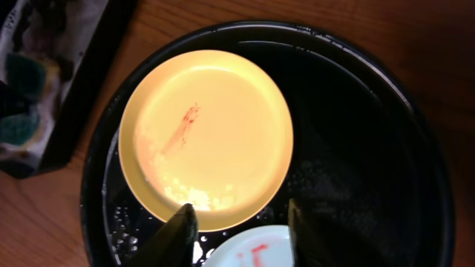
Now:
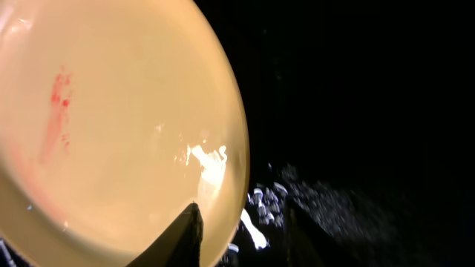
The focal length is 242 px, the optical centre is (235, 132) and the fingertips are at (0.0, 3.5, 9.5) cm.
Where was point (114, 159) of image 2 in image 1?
[213, 156]
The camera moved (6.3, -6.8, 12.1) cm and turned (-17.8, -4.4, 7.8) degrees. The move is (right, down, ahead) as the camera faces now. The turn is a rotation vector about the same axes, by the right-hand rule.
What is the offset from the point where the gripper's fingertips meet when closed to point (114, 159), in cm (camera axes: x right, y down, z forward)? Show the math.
In image 1: (213, 156)
Lens distortion: small
With the camera's turn undone = (213, 156) rotated by (17.8, 4.4, -7.8) degrees = (230, 82)
Shift in x = 230 − 114 = 116 px
Pixels from centre = 230 − 235 = -5 px
Depth = (focal length × move right − pixels from centre × move ahead) / shift = (242 × 6.3 − (-5) × 12.1) / 116 = (1524.6 − (-60.5)) / 116 = 1585.1 / 116 = 13.7 cm
Right of the camera = (x − centre x) × depth / focal length = (114 − 235) × 13.7 / 242 = -6.8 cm
Down from the camera = (y − centre y) × depth / focal length = (159 − 132) × 13.7 / 242 = 1.5 cm
Offset = (right, down, depth) − fingertips = (-6.8, 1.5, 13.7) − (0.0, 3.5, 9.5) = (-6.8, -2.0, 4.2) cm
Between the fingers? no
